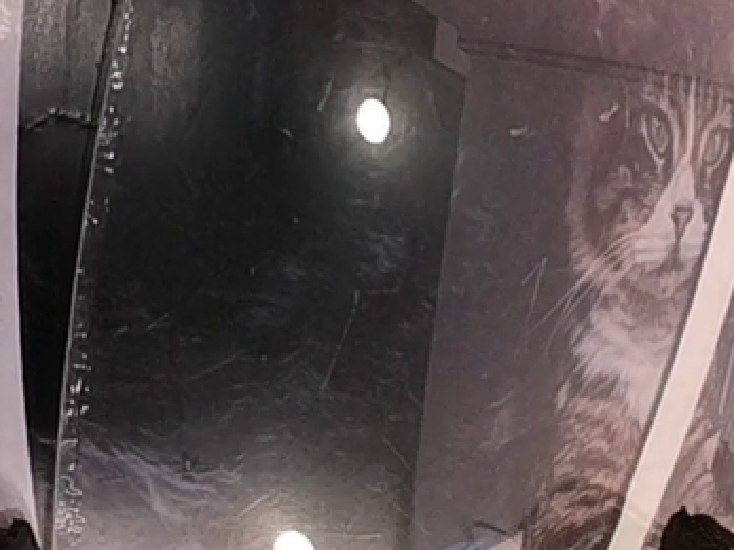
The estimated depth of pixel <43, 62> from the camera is 82 millimetres.
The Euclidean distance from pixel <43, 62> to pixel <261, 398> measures 59 millimetres.
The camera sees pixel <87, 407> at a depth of 97 millimetres.
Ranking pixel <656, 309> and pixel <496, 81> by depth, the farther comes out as pixel <656, 309>.
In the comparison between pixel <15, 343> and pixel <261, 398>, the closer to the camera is pixel <15, 343>.
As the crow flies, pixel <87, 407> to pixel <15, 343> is 14 millimetres.
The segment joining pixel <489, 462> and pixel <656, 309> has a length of 66 millimetres.
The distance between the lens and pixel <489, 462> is 154 millimetres.
